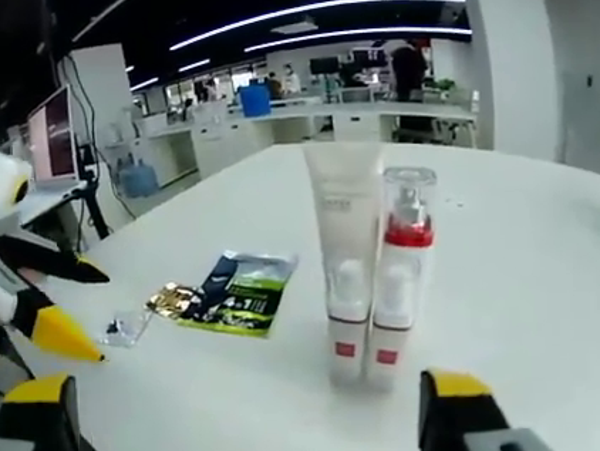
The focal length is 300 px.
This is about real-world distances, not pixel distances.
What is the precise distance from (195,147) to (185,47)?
9.635 feet

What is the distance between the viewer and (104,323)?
31.7cm

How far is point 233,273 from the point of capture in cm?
40.0

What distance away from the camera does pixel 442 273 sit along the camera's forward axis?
0.354m

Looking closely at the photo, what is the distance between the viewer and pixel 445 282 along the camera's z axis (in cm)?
33.9

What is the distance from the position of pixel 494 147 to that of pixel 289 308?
2595 millimetres

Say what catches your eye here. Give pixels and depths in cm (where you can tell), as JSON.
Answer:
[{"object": "red-collared bottle", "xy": [400, 268], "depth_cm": 18.3}, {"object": "clear packet", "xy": [125, 326]}, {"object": "tube", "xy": [340, 261]}]

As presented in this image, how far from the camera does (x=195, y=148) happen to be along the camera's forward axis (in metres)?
2.998

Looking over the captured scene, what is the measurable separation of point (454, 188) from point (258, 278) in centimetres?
49.9

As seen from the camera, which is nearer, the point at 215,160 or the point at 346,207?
the point at 346,207

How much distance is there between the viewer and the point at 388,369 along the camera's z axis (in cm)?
20.1

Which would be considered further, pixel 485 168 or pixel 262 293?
pixel 485 168

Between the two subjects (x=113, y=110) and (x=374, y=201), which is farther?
(x=113, y=110)

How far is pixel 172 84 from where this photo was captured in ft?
15.198

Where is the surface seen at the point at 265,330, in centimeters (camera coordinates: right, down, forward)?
(-3.5, 11.0, 29.9)

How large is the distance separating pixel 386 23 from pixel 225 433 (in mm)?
5724

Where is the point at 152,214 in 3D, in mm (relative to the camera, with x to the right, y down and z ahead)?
(-363, -32, 679)

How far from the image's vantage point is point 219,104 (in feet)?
9.809
